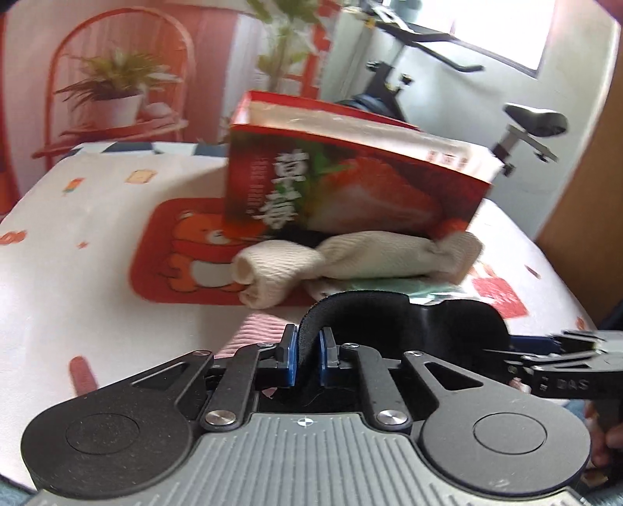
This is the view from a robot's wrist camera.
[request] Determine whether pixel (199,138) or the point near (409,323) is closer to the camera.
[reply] Looking at pixel (199,138) and the point near (409,323), the camera sits closer to the point near (409,323).
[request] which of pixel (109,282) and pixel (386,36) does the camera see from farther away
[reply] Between pixel (109,282) and pixel (386,36), the one lying at greater depth is pixel (386,36).
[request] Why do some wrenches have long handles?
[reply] A longer handle gives more leverage, so it takes less force to turn a tight bolt.
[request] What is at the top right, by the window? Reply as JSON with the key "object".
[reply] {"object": "exercise bike"}
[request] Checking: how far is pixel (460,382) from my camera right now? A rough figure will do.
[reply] The photo places pixel (460,382) at a depth of 8 centimetres.
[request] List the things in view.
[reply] In view are a gripper, a black curved item, rolled cream fabric, a red box, pink striped fabric, a table with a patterned cover, a potted plant, a chair, an exercise bike and a window.
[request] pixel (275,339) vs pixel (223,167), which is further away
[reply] Of pixel (275,339) and pixel (223,167), the one with the larger depth is pixel (223,167).
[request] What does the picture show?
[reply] A gripper holds something black and curved over a table with a patterned cover, where a red box and some rolled cream fabric are lying.
